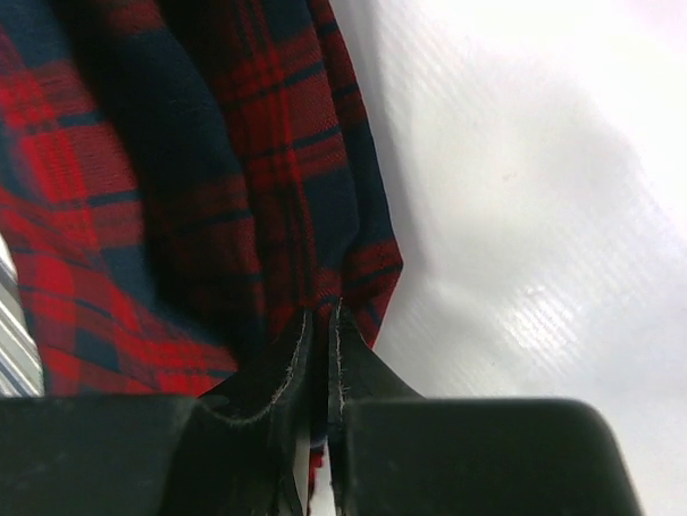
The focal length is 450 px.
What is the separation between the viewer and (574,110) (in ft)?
0.45

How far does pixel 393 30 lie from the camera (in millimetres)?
149

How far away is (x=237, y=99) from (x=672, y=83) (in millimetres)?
136

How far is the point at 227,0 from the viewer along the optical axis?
0.14 m

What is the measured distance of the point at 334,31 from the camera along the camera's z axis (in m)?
0.15

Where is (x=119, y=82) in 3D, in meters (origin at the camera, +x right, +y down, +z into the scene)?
(-0.068, -0.053, 0.131)

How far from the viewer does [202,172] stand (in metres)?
0.15

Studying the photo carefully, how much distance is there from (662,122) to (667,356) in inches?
3.23

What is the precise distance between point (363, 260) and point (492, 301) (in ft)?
0.17

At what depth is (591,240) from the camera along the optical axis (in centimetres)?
15.0

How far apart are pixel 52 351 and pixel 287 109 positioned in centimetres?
15.3

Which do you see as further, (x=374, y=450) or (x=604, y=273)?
(x=604, y=273)

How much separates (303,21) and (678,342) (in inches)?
6.65

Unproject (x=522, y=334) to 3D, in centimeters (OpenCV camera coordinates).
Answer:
(7.0, 3.0, 17.3)

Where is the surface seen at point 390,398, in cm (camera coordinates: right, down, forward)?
(0.8, 2.3, 7.2)

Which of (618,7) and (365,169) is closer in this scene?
(618,7)

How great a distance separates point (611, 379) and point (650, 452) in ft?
0.12

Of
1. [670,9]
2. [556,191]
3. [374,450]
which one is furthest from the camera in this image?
[556,191]

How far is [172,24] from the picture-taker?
0.14 meters

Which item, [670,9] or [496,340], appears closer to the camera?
[670,9]

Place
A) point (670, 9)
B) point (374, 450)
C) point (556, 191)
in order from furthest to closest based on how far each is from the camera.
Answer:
point (556, 191)
point (670, 9)
point (374, 450)

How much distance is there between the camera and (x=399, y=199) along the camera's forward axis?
0.562 feet

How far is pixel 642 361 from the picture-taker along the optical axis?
16.0 cm
